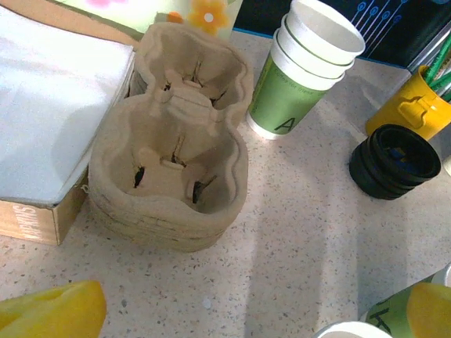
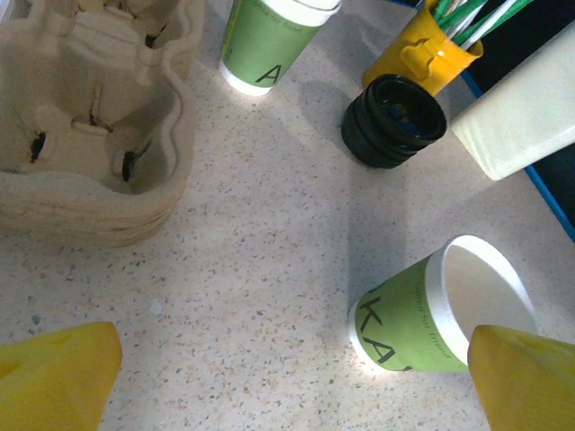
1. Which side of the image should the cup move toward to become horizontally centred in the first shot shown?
left
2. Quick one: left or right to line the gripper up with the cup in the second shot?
right
